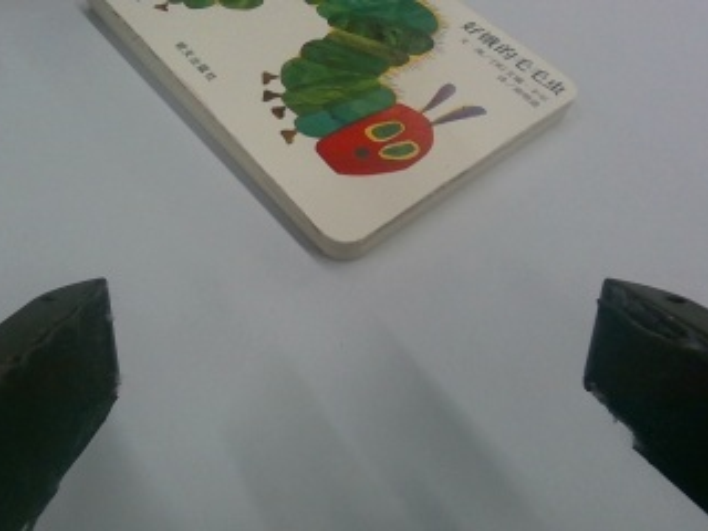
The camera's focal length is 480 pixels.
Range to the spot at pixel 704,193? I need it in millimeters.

Estimated at 189 millimeters.

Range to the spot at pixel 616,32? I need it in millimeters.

Estimated at 242 millimeters.

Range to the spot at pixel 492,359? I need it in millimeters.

Estimated at 142 millimeters.

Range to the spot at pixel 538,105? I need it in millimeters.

Estimated at 191 millimeters.

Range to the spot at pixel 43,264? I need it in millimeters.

Estimated at 140 millimeters.

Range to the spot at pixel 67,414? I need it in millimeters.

Estimated at 68 millimeters.

